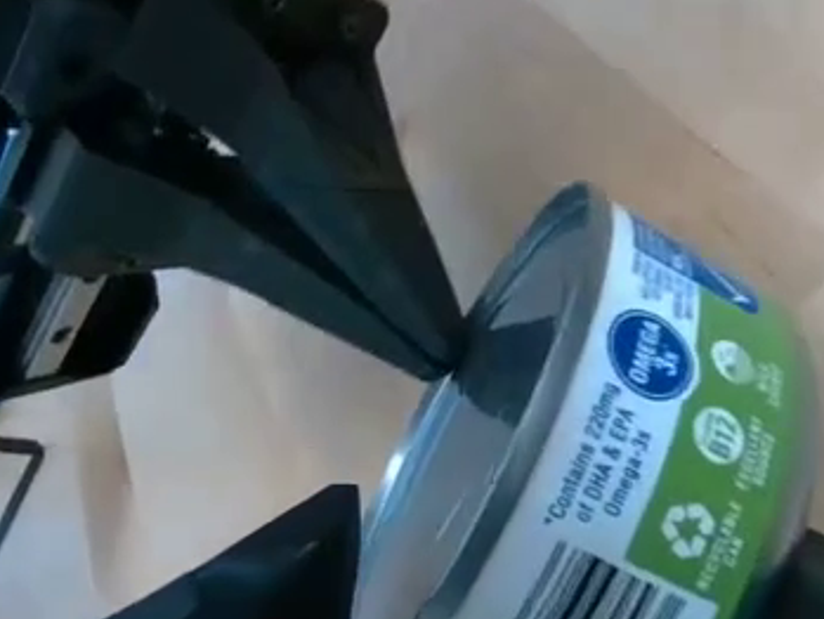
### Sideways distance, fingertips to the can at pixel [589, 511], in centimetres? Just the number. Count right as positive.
0.4

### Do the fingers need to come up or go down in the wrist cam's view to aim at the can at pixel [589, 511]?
up

